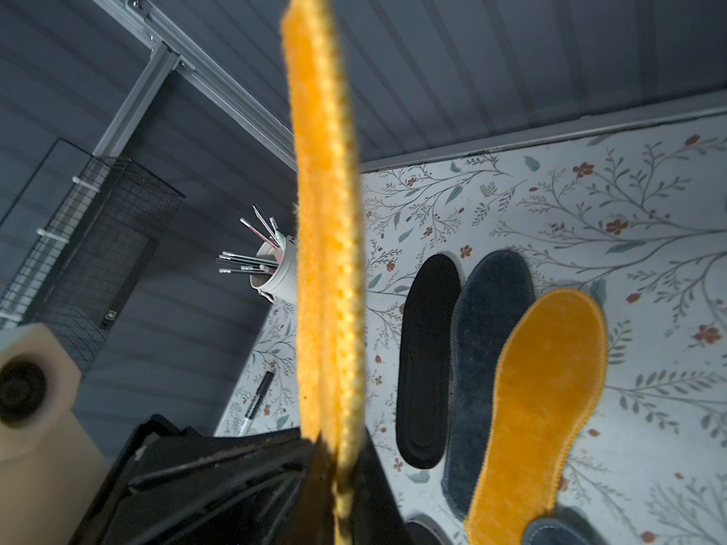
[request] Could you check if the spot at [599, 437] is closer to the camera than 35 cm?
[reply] Yes
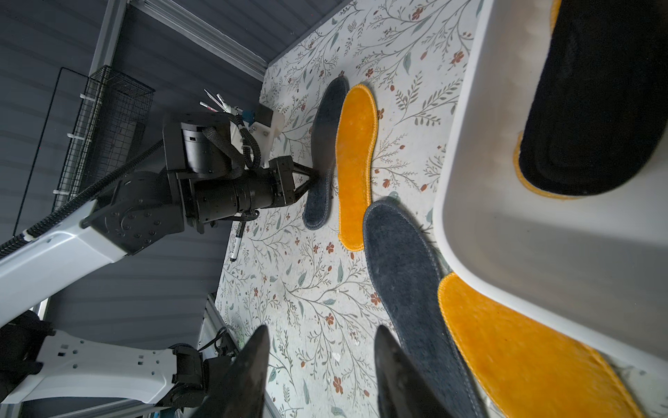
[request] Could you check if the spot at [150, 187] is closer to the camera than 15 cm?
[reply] No
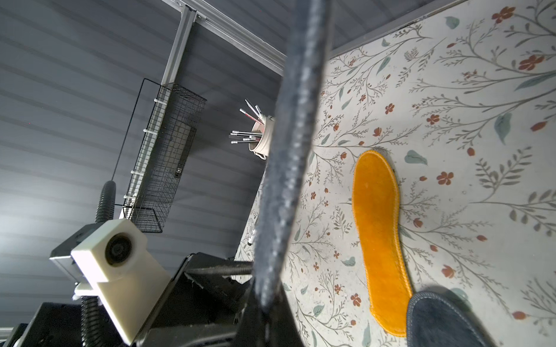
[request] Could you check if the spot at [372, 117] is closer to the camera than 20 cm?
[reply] No
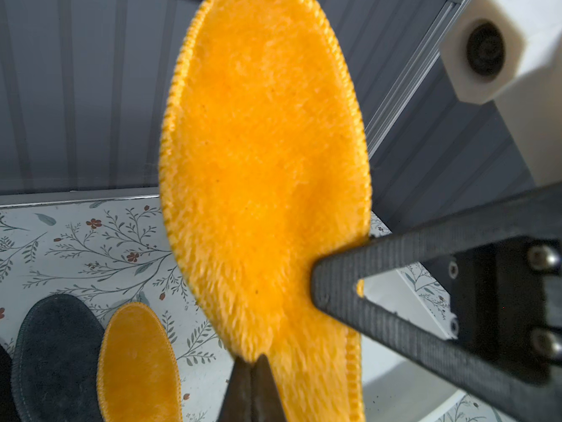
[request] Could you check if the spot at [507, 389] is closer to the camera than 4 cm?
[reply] No
